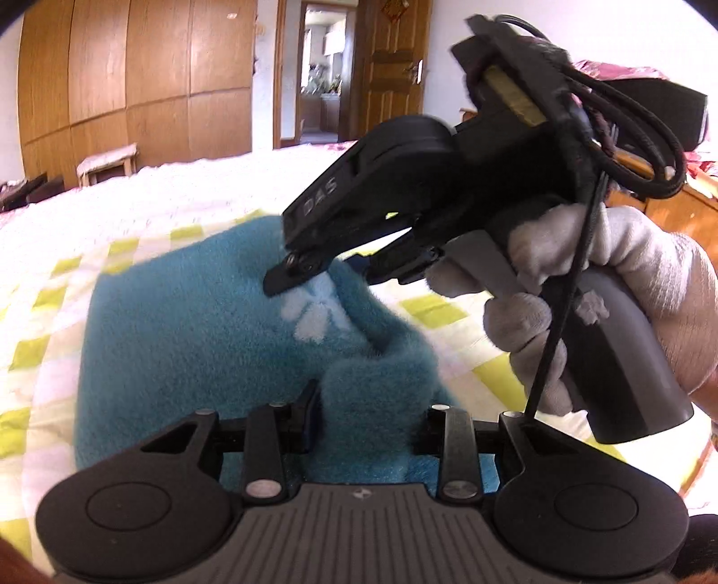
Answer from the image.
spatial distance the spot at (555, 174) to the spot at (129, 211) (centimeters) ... 77.0
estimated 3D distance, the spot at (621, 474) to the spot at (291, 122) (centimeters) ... 431.9
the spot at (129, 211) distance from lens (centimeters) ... 58.0
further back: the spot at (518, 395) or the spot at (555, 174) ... spot at (518, 395)
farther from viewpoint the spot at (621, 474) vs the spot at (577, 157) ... spot at (577, 157)
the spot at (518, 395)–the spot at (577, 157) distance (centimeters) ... 20.9
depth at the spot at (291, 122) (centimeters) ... 355.6
